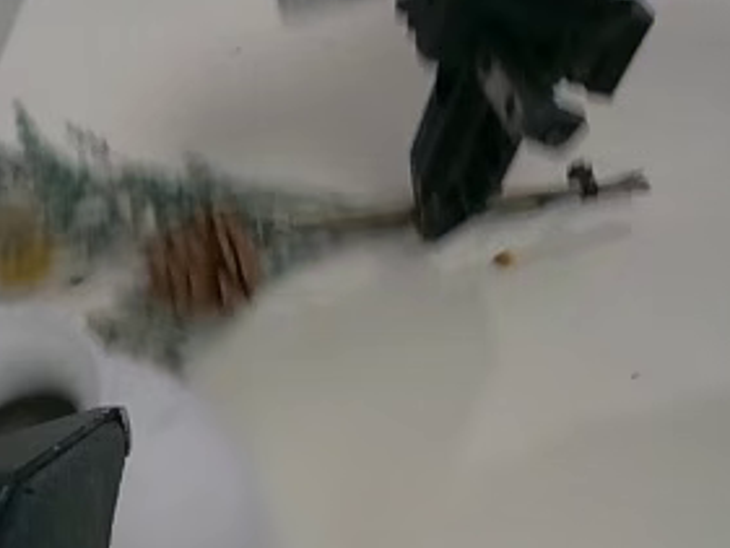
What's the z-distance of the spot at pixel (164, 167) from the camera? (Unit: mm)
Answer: about 411 millimeters
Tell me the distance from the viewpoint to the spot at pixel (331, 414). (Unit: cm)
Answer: about 33.8 centimeters
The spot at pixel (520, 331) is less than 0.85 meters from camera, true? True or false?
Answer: true
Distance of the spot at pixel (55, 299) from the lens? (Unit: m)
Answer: about 0.376 meters
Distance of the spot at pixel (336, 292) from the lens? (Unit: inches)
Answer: about 14.4 inches
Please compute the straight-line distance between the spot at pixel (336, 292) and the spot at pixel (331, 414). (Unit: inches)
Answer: about 1.9 inches
